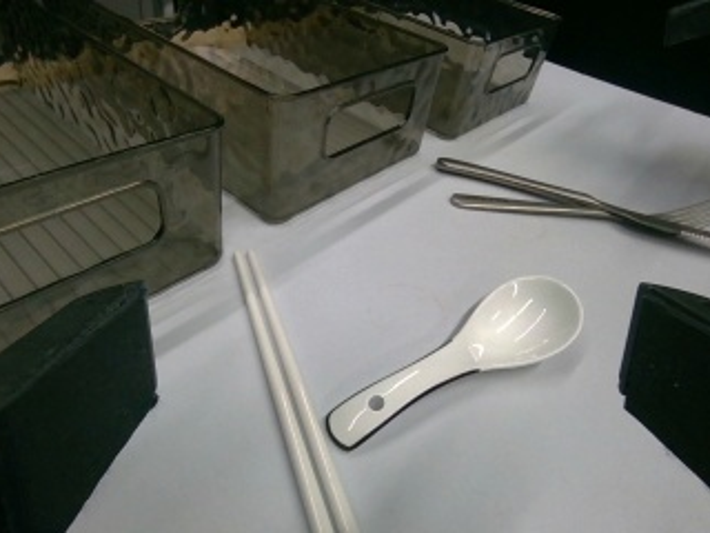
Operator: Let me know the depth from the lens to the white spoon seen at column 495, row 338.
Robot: Depth: 23.9 cm.
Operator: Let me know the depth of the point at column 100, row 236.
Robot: Depth: 24.9 cm.
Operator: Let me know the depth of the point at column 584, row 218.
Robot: Depth: 33.5 cm.
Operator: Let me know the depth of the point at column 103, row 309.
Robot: Depth: 7.2 cm.
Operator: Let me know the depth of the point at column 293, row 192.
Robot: Depth: 27.5 cm.
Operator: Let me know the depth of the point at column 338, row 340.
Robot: Depth: 22.7 cm.
